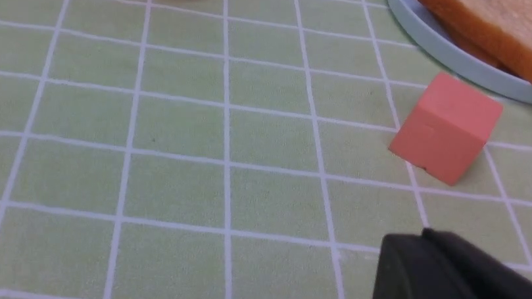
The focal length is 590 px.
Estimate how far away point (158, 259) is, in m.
0.242
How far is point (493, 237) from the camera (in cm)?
28.2
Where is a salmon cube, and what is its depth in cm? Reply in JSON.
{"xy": [446, 127], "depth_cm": 28.3}
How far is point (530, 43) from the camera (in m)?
0.337
